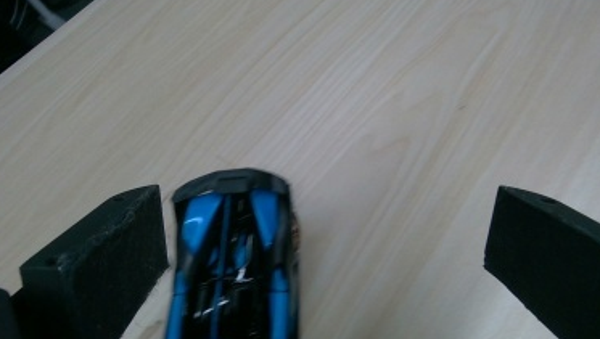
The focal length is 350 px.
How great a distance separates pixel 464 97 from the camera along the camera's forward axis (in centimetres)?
22.9

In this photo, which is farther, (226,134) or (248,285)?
(226,134)

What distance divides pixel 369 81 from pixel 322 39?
5.9 cm

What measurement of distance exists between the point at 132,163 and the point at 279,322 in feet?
0.551

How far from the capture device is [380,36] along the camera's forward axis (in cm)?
26.8

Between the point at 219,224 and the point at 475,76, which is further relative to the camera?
the point at 475,76

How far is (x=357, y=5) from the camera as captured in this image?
0.947 feet

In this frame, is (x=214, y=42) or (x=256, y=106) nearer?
(x=256, y=106)

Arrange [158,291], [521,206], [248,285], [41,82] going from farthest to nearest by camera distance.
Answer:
1. [41,82]
2. [158,291]
3. [248,285]
4. [521,206]

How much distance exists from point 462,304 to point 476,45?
0.176 meters

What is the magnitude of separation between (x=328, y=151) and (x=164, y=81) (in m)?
0.158

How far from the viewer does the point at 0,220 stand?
0.829ft

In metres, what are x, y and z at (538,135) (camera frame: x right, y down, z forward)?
(0.140, -0.020, 0.207)

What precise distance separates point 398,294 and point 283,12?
0.244 m

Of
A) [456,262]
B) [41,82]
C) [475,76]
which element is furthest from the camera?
[41,82]

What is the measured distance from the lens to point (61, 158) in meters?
0.271

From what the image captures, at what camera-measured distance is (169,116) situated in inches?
10.63

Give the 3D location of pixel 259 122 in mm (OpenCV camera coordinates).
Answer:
(-29, -33, 250)

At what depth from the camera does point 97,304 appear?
0.206 feet

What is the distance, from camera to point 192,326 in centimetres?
15.1

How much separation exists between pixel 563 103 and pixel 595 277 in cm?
19.1

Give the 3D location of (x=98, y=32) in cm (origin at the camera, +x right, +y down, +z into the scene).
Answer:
(-19.9, -13.5, 34.1)

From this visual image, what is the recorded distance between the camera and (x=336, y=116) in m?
0.240
